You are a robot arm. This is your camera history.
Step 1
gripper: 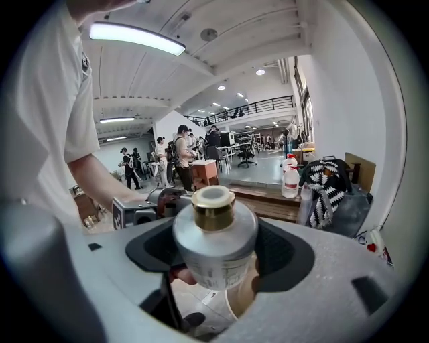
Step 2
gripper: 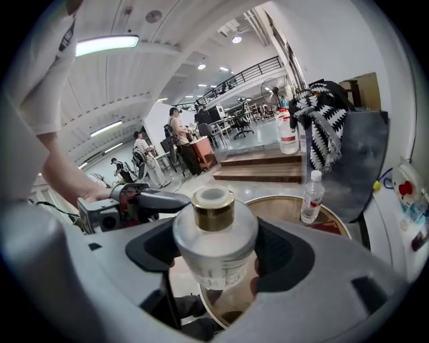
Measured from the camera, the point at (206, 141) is 2.4 m away.
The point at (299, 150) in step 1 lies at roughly 2.4 m from the camera.
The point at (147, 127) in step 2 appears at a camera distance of 3.9 m.
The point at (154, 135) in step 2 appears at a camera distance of 4.1 m.
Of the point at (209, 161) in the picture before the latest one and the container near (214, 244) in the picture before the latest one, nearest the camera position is the container near (214, 244) in the picture before the latest one.
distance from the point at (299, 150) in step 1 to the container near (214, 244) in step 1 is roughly 3.4 m
